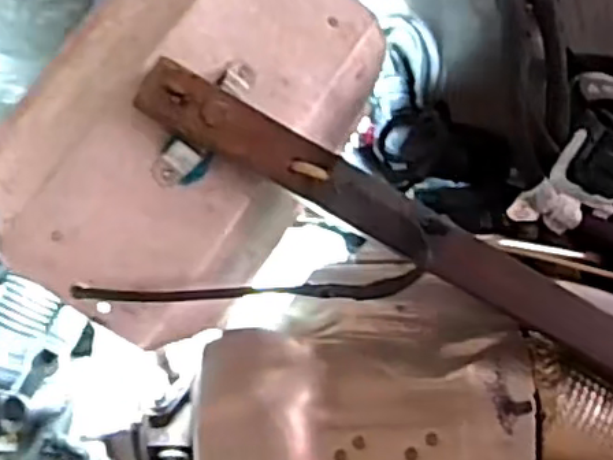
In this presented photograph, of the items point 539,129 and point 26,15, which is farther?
point 26,15

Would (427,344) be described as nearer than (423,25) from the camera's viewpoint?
Yes

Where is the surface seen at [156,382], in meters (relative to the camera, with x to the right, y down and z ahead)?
(-0.090, 0.092, 0.504)

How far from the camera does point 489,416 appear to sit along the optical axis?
0.465 metres

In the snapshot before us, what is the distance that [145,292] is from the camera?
439mm

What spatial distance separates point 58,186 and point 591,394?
330mm

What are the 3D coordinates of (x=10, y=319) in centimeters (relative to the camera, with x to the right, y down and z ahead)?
(-16.4, 5.0, 47.3)

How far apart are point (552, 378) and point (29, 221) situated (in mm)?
308

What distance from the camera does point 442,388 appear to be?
1.532 ft

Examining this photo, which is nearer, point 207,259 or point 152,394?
point 207,259

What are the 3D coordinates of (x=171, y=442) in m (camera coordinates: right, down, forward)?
(-0.081, 0.129, 0.506)

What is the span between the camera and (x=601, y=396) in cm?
48.5

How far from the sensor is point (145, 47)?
449 mm

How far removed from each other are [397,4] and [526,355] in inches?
10.30

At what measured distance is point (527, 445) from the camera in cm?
46.9

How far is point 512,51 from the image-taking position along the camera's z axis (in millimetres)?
519

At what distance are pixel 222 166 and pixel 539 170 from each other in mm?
203

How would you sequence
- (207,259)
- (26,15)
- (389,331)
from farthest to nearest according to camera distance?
(26,15) → (389,331) → (207,259)

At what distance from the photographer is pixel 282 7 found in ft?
1.536

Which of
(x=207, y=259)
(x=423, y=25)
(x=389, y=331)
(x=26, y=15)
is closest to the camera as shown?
(x=207, y=259)

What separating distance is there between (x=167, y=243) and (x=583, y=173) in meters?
0.242

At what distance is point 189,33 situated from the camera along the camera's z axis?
45.3 cm

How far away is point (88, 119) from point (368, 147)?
17.6cm
